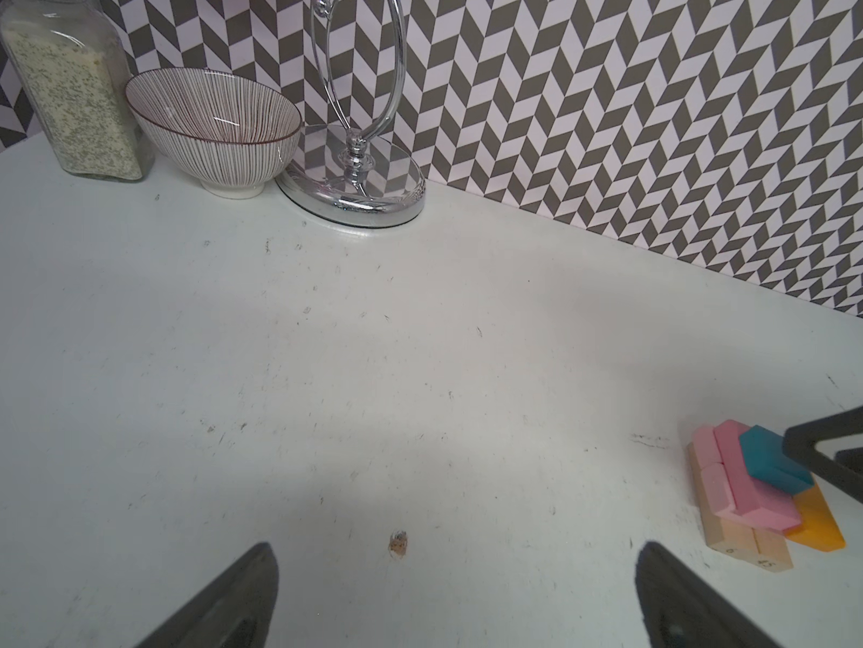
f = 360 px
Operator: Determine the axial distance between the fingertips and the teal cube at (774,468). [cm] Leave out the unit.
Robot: 10.3
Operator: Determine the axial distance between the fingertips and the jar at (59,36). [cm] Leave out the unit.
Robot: 21.6
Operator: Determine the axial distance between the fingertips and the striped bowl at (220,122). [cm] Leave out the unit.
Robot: 31.2
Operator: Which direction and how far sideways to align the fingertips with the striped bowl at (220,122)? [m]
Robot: left 0.197
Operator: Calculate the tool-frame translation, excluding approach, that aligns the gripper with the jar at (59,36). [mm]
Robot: left 231; up 147
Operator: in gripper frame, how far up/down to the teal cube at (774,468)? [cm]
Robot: down 6.9
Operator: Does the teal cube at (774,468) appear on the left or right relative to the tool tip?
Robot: right
